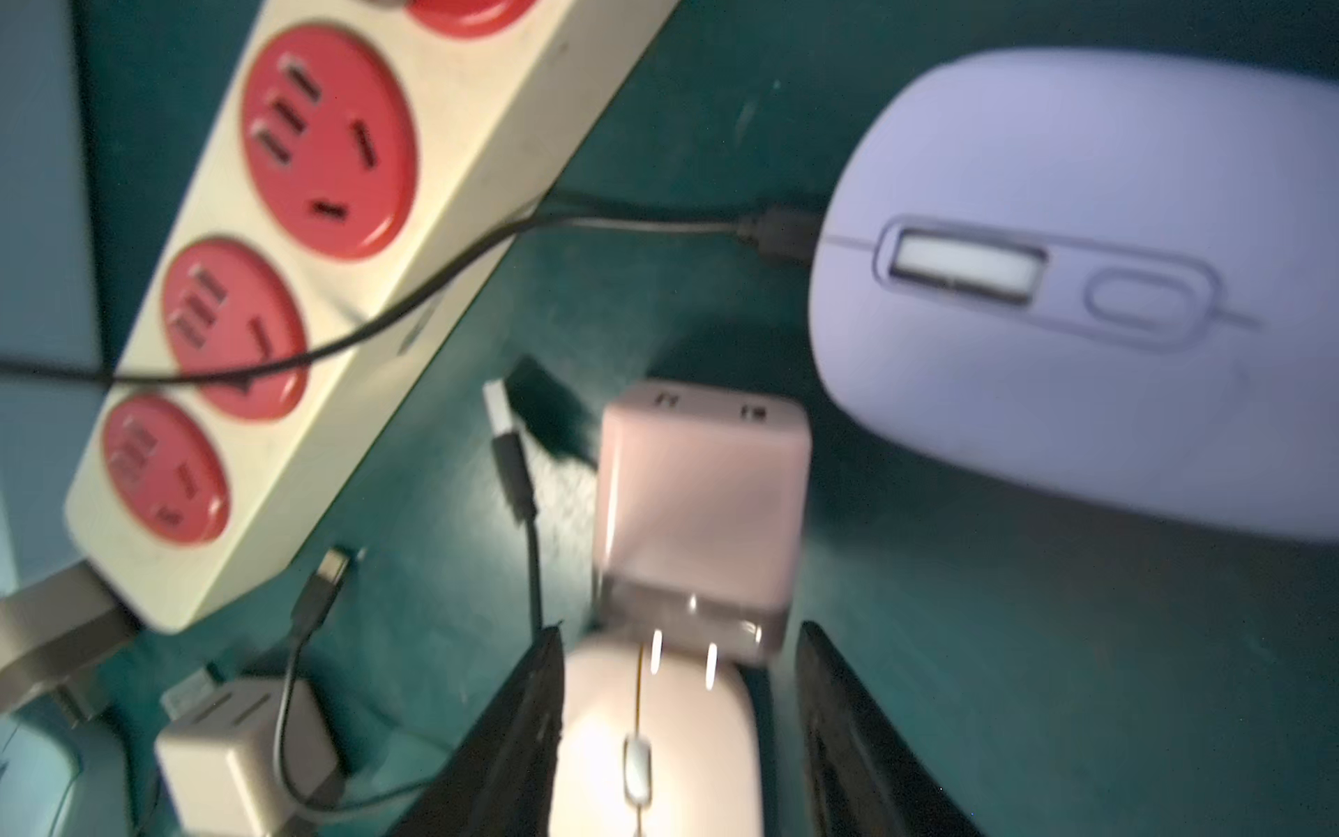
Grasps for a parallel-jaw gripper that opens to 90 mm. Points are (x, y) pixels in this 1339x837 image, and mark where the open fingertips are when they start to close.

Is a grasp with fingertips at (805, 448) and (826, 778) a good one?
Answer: No

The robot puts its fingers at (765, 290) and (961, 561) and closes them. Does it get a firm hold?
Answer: No

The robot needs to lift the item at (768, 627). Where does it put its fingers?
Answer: [[582, 473], [850, 513]]

